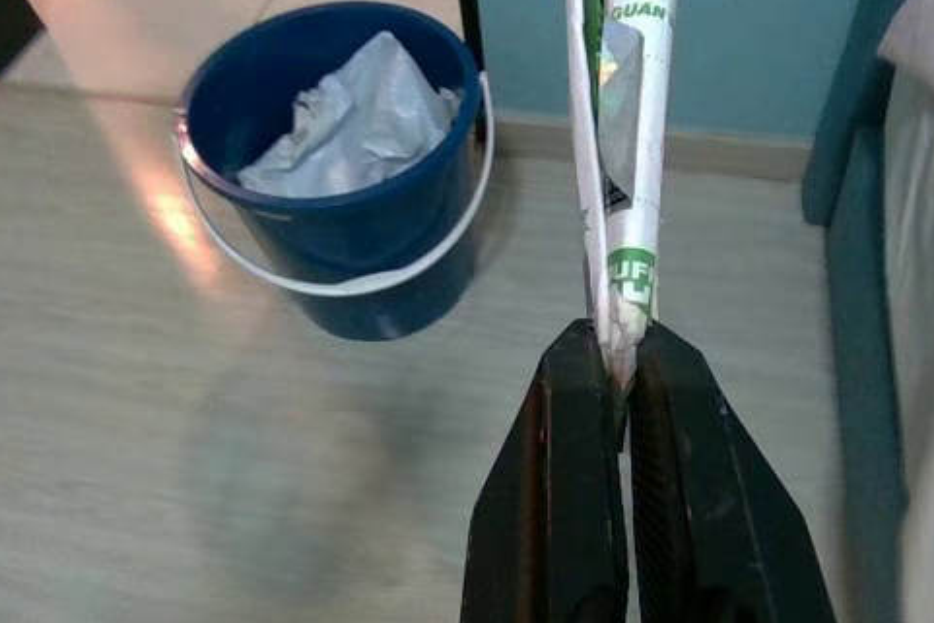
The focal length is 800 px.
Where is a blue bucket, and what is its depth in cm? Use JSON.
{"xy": [377, 257], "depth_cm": 79.1}
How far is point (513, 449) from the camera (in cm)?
8.1
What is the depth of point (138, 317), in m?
0.991
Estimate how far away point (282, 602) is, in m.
0.803
